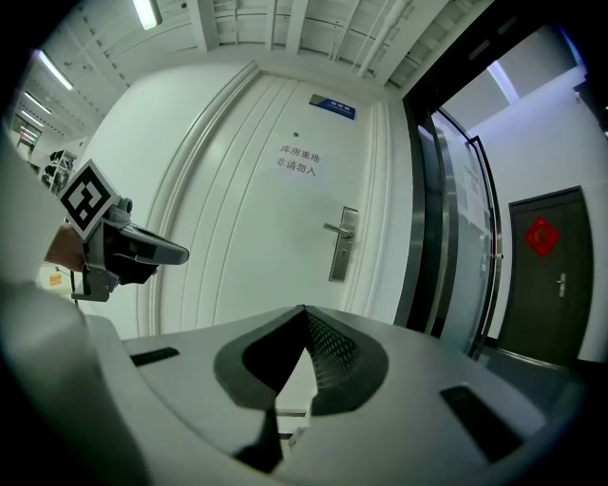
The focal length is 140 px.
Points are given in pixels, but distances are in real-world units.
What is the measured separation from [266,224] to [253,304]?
33.5 centimetres

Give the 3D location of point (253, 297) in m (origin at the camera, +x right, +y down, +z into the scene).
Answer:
(-0.210, 0.237, 0.545)

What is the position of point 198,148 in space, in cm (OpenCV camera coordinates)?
(-50.9, -43.6, 52.4)

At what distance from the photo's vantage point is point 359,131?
70.6 cm

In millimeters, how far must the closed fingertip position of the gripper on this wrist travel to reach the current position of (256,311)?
534

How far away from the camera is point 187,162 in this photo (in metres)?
0.510

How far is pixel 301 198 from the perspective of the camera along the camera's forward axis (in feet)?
2.007

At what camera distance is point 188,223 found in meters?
0.523

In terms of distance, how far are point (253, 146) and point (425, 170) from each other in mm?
940

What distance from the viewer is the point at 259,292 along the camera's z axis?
1.810 feet

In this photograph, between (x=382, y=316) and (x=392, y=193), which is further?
(x=392, y=193)

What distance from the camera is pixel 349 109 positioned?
2.345 feet

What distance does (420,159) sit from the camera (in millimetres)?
655

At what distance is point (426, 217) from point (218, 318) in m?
1.076

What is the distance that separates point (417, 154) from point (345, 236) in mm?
737

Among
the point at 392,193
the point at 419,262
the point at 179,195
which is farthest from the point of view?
the point at 392,193

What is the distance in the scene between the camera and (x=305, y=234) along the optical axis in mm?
602

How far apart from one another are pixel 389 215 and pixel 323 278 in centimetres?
43.0

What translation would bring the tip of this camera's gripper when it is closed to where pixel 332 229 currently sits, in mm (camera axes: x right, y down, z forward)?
(117, -94, 444)

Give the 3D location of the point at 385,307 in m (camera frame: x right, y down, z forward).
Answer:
(0.390, 0.328, 0.607)

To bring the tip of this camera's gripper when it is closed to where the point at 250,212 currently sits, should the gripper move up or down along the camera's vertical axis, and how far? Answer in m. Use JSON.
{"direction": "up", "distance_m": 0.168}

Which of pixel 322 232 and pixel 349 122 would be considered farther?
pixel 349 122

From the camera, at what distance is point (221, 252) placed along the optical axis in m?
0.538

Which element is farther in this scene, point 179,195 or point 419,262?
point 419,262

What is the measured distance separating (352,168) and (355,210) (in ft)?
0.742

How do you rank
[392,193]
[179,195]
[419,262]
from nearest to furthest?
[179,195] → [419,262] → [392,193]

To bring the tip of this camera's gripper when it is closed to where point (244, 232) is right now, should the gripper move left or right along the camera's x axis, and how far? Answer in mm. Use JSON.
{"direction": "left", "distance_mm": 239}
